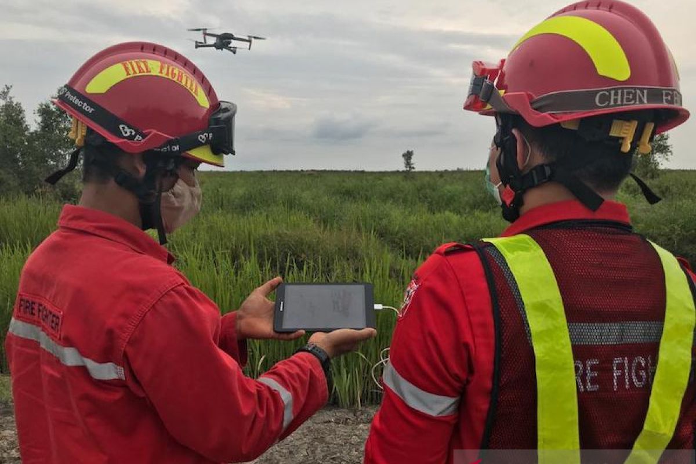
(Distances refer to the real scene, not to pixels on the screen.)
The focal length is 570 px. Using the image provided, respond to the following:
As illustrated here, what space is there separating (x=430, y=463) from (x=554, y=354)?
0.41 meters

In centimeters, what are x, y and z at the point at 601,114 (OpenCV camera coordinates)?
(65, -30, 146)

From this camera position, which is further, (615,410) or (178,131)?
(178,131)

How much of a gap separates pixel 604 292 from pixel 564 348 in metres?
0.17

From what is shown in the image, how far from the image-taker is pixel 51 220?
832cm

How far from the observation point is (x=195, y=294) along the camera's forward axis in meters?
1.52

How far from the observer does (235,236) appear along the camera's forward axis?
7824 millimetres

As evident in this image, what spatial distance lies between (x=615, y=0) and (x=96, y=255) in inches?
63.8

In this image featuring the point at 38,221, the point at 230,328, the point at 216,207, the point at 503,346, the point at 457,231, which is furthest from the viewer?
the point at 216,207

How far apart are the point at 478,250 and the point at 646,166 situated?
2121 centimetres

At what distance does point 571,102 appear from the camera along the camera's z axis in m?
1.46

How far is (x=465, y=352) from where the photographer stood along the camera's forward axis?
4.16 ft

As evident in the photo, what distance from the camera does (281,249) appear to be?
7840mm

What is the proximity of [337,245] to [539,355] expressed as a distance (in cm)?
664

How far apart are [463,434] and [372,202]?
14809 mm

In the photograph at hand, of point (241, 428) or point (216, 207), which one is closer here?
point (241, 428)

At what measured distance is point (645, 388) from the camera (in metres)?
1.36

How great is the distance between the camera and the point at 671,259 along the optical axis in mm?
1445

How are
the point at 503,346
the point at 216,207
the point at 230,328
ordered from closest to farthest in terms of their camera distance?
1. the point at 503,346
2. the point at 230,328
3. the point at 216,207

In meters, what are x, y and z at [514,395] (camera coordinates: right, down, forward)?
(0.37, 0.37, 1.28)

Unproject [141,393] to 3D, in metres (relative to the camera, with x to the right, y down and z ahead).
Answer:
(-0.53, 0.42, 1.47)

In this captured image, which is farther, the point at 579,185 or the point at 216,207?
the point at 216,207

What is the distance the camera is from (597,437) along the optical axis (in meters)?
1.33
